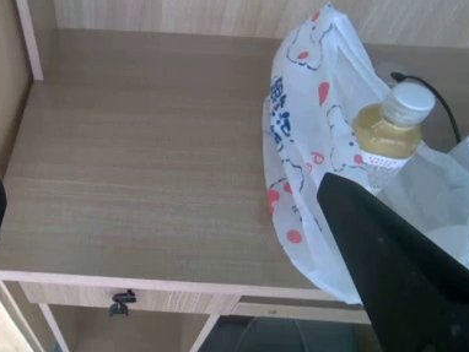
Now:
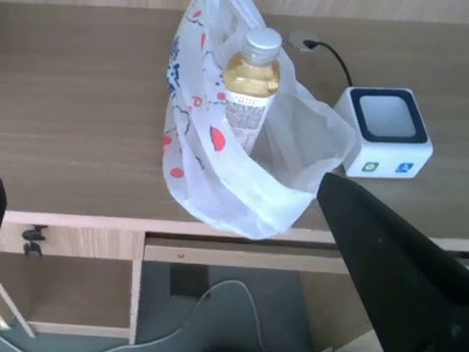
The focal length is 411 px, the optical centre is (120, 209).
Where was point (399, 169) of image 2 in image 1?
out of view
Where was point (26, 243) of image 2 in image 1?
[115, 304]
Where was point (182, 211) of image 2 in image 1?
[299, 279]
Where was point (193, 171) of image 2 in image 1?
[314, 235]
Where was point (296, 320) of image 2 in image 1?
[347, 350]
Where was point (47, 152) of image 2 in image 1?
[136, 205]
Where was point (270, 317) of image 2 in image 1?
[320, 346]
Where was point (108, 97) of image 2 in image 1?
[193, 139]
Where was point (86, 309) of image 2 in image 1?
[134, 343]
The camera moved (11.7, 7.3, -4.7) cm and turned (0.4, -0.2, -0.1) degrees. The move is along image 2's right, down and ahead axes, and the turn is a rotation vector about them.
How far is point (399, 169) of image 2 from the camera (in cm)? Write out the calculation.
Same point in image 1: out of view, so can't triangulate
Depth ≈ 50.3 cm
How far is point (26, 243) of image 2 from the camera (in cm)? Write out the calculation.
Same point in image 1: (115, 304)
Lens distortion: small
Corrected for the turn = (115, 304) rotated by (-0.4, 0.2, 0.1) degrees = (116, 307)
Shift in x = 116 - 26 = 90 px
Pixels from centre = 116 - 120 = -4 px
Depth = (focal length · move right - pixels from centre · move ahead) / shift = (411 · 11.7 - (-4) · (-4.7)) / 90 = (4808.7 - 18.8) / 90 = 4789.9 / 90 = 53.2 cm
